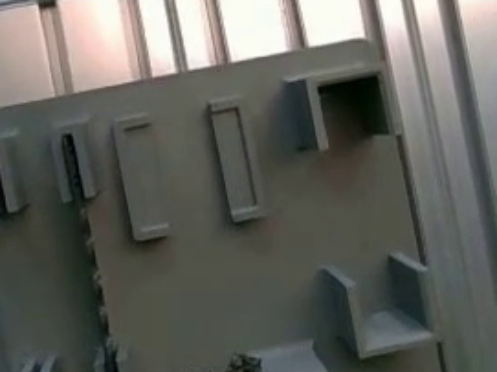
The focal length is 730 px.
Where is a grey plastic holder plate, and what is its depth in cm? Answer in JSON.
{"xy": [246, 187], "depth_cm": 34.8}
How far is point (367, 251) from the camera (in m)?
0.357
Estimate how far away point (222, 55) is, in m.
0.367
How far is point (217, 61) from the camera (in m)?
0.367
